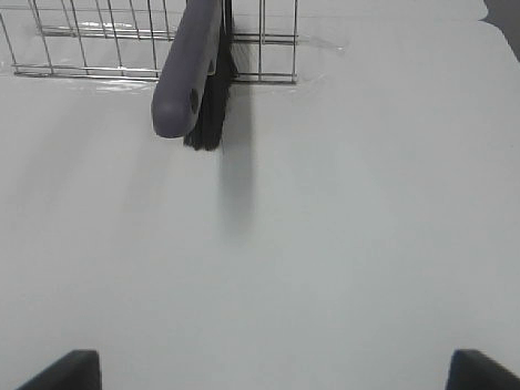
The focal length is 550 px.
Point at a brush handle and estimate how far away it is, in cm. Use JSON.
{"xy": [191, 60], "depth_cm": 38.3}
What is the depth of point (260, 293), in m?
0.415
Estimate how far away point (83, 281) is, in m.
0.416
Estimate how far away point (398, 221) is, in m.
0.469
